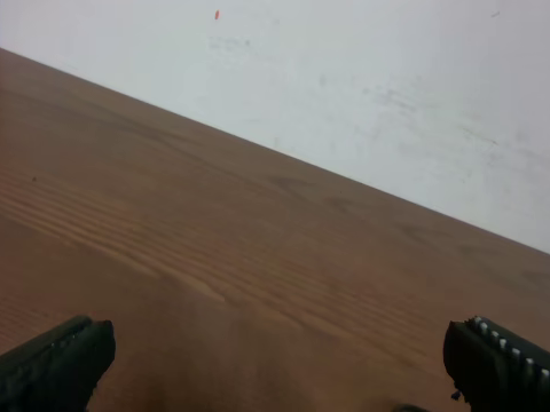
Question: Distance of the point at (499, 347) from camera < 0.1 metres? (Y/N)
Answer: Y

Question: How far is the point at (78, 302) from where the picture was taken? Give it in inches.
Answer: about 10.9 inches

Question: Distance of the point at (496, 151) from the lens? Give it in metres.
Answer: about 0.562 metres

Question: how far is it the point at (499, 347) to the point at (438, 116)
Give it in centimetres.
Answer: about 53.9 centimetres

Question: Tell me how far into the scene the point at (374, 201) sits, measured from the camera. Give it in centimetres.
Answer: about 57.8 centimetres

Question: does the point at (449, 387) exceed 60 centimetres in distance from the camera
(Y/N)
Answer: N

